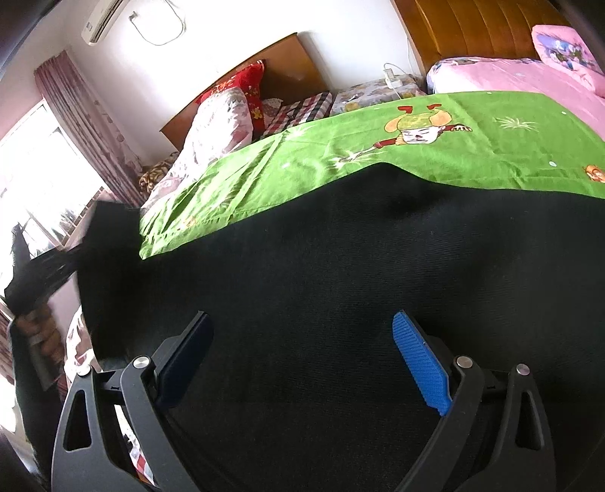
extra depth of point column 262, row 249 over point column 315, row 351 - 7.1 cm
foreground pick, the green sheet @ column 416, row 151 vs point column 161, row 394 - point column 161, row 394
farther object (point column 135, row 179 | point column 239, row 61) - point column 135, row 179
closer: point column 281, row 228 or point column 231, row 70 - point column 281, row 228
